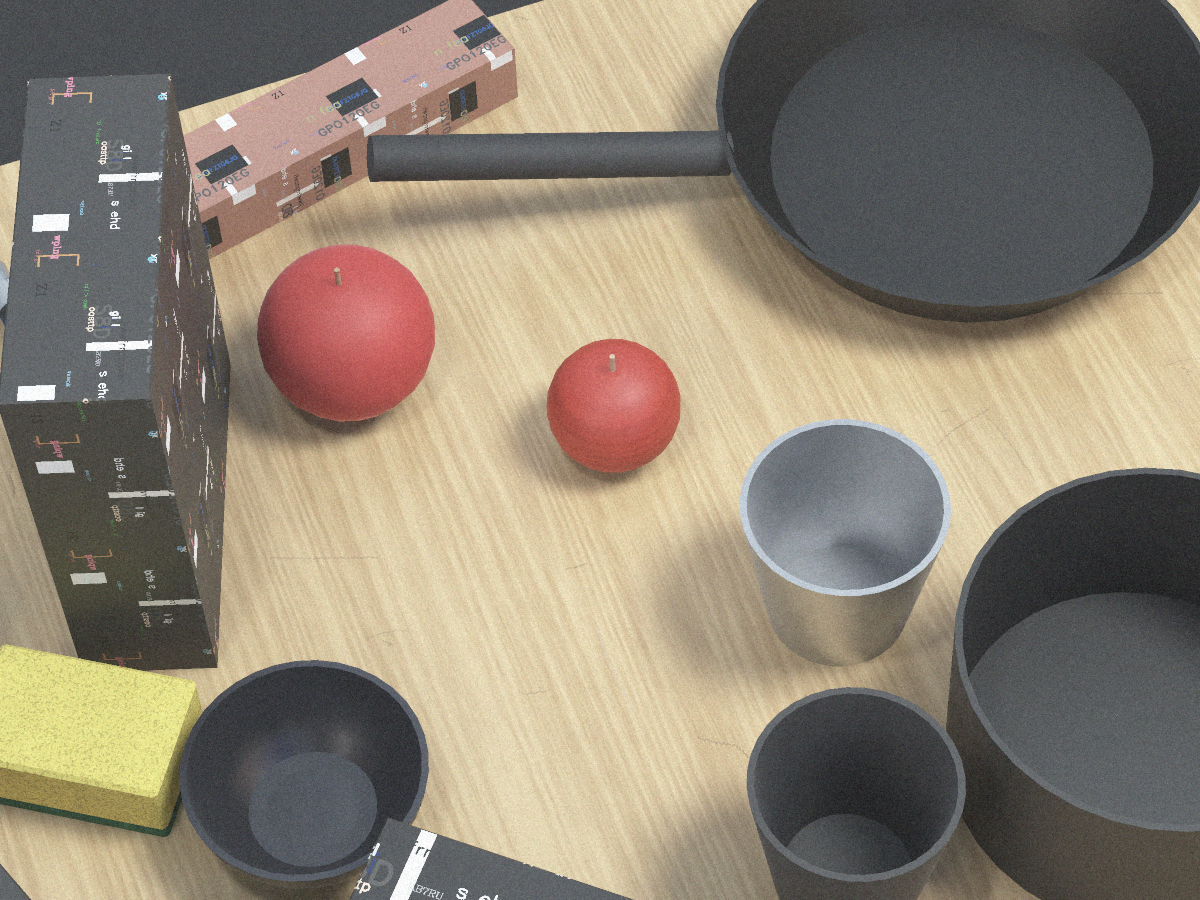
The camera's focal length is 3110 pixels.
Of the box seen at (338, 116) and the spot at pixel (134, 151), the camera is farther from the box seen at (338, 116).
Seen from the camera, of the spot at pixel (190, 500) and the spot at pixel (868, 19) the further one is the spot at pixel (868, 19).
The distance between the lens and the cup seen at (843, 535) is one hundred thirty-nine centimetres.
